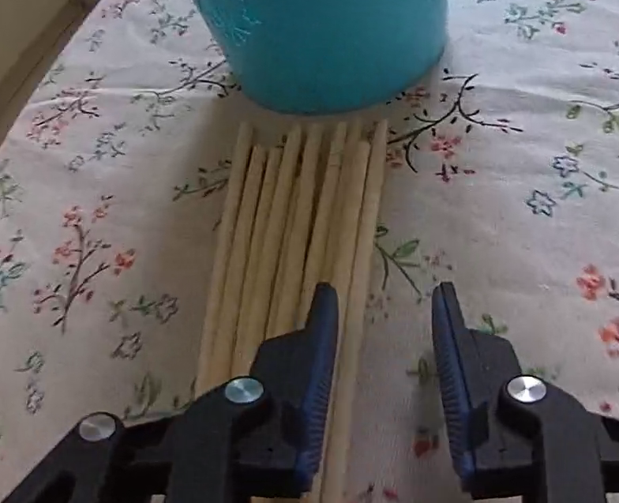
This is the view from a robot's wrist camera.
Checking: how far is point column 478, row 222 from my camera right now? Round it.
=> ~0.15 metres
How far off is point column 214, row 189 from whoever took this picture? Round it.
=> ~0.18 metres
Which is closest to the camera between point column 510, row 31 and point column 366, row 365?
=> point column 366, row 365
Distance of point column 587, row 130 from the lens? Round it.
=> ~0.15 metres
